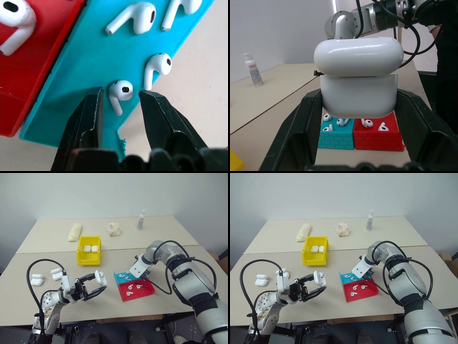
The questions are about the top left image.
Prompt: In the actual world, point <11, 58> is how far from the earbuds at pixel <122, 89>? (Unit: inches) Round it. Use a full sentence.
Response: The distance from point <11, 58> to the earbuds at pixel <122, 89> is 3 in.

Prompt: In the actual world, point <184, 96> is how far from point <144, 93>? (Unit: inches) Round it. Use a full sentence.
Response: The distance from point <184, 96> to point <144, 93> is 2 in.

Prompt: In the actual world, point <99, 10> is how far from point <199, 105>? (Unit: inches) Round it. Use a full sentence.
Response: The distance from point <99, 10> to point <199, 105> is 5 in.

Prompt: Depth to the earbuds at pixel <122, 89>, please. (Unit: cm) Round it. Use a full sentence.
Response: The camera is separated from the earbuds at pixel <122, 89> by 10 cm.

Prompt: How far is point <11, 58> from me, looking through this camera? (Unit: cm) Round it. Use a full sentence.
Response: From the viewpoint of this photo, point <11, 58> is 8 cm away.

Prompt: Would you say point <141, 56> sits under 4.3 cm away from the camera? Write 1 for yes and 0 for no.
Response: 0

